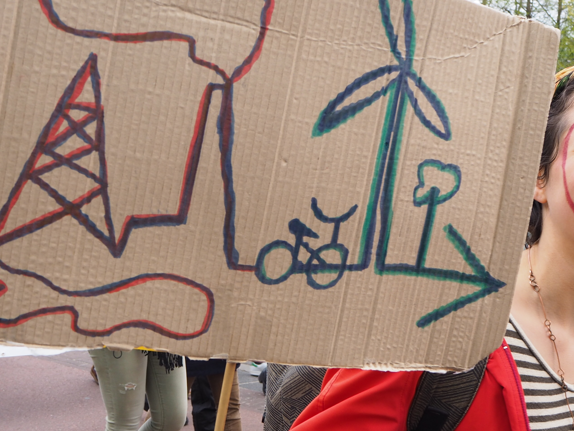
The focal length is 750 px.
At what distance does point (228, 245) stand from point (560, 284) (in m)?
0.84

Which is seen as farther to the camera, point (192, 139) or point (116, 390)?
point (116, 390)

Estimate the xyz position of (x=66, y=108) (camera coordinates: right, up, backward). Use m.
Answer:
(-0.32, 0.15, -1.08)

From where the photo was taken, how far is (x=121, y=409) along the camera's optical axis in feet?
11.9

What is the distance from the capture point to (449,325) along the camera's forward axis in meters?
1.30

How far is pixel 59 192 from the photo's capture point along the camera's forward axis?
110 cm

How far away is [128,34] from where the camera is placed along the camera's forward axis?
1.09 metres

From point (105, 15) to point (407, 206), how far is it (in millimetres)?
562

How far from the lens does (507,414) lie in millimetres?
1411

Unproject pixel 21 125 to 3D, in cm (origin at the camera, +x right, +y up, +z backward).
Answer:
(-38, 13, -107)

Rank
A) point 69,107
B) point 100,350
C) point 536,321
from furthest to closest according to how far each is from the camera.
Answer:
point 100,350
point 536,321
point 69,107

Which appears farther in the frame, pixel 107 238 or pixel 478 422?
pixel 478 422

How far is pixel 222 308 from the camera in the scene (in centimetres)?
120

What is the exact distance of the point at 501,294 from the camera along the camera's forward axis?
1323mm

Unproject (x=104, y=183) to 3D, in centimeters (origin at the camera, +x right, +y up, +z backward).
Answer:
(-27, 5, -112)

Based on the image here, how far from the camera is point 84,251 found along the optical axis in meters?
1.13

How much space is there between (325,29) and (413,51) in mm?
155

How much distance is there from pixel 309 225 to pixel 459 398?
1.51ft

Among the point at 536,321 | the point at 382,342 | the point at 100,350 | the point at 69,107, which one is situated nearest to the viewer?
the point at 69,107

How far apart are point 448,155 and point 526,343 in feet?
1.71

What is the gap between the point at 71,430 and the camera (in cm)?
523

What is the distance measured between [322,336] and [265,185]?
10.7 inches
